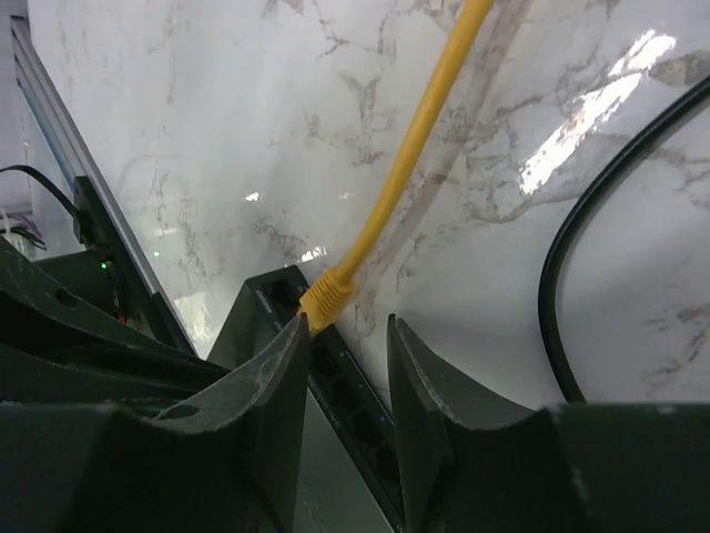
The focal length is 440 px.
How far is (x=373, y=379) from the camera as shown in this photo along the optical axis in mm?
171

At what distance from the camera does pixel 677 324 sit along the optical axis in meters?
0.093

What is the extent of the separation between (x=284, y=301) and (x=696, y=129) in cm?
13.8

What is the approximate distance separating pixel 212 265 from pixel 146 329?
12.4 cm

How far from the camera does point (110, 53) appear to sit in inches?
11.20

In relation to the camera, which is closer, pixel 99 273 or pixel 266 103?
pixel 266 103

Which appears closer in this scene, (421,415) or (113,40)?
(421,415)

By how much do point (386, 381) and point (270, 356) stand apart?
7.3cm

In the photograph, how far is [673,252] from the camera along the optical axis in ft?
0.294

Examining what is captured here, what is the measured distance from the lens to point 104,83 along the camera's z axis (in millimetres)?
305

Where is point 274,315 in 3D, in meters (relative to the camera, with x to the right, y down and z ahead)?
(-0.031, 0.019, 0.169)

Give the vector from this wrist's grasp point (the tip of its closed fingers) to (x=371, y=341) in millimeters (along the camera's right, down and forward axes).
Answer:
(9, 8, 18)

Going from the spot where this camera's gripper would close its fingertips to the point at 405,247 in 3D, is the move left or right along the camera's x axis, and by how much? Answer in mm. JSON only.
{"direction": "right", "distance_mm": 19}

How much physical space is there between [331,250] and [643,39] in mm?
115

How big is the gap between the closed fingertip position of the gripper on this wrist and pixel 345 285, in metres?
0.015

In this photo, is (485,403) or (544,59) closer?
(485,403)

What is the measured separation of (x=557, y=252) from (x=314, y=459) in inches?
4.84

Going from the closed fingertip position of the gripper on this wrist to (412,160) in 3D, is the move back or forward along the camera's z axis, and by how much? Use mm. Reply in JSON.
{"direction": "back", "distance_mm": 33}

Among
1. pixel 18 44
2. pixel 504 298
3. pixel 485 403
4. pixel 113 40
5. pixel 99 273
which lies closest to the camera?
pixel 485 403

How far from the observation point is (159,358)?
6.89 inches

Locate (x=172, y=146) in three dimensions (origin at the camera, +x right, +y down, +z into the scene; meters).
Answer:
(-0.105, -0.071, 0.252)

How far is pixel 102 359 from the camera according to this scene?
0.167m

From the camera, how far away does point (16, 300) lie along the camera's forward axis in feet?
0.466

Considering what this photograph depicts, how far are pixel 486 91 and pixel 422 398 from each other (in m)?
0.078

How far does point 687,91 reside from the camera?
0.268 ft

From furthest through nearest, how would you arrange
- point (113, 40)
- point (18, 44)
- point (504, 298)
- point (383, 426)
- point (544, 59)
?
1. point (18, 44)
2. point (113, 40)
3. point (383, 426)
4. point (504, 298)
5. point (544, 59)

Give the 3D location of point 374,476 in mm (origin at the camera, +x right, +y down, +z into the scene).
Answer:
(7, 73, 150)
